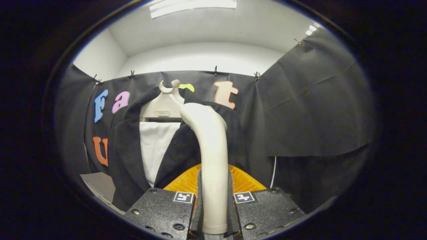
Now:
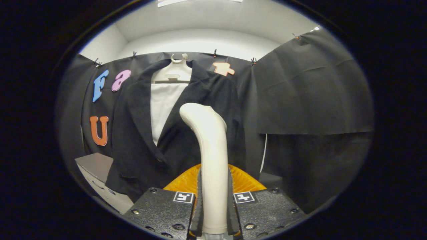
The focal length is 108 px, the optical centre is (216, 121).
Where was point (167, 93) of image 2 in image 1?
[158, 136]
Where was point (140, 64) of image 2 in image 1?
[139, 86]
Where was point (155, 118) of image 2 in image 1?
[148, 164]
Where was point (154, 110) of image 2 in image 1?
[145, 155]
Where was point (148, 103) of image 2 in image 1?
[139, 147]
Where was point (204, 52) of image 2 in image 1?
[204, 70]
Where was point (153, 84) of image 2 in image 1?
[142, 122]
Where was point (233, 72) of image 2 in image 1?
[236, 91]
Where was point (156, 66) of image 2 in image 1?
[144, 99]
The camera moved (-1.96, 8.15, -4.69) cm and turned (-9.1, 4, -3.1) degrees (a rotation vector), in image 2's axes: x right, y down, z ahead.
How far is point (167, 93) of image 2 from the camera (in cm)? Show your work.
Same point in image 1: (158, 136)
Lens distortion: too large to triangulate
Estimated depth ~ 25.6 cm
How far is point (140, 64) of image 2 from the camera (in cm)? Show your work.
Same point in image 1: (139, 86)
Lens distortion: too large to triangulate
Estimated depth ~ 59.1 cm
